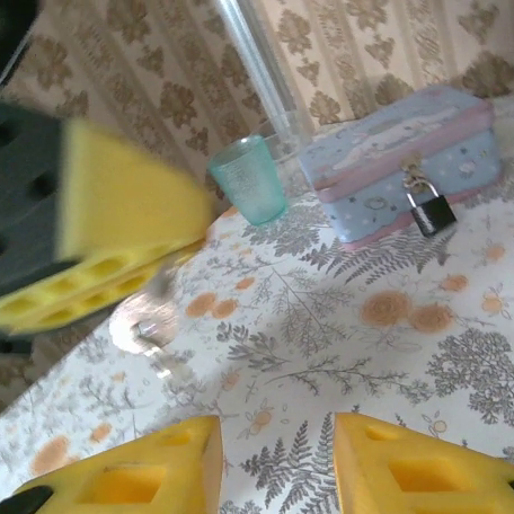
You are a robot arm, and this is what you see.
Distance from the claw tips to the padlock located at [433, 216] is estimated at 345 millimeters.
